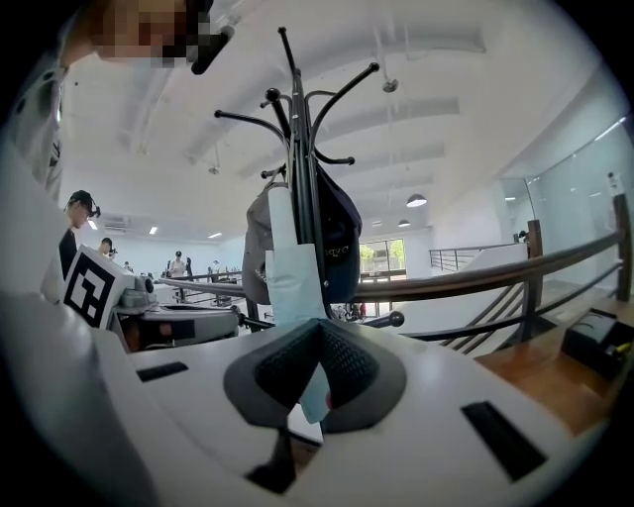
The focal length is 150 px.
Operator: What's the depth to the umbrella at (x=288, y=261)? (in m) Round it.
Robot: I'd estimate 0.18m.
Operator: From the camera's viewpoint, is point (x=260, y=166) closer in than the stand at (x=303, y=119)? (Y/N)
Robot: N
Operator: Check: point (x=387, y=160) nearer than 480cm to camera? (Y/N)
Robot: Y
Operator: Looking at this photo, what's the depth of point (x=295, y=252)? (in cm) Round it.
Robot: Its depth is about 18cm.
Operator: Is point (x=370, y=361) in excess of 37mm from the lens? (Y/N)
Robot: Y
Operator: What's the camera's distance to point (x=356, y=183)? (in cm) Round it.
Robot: Roughly 447cm from the viewpoint.
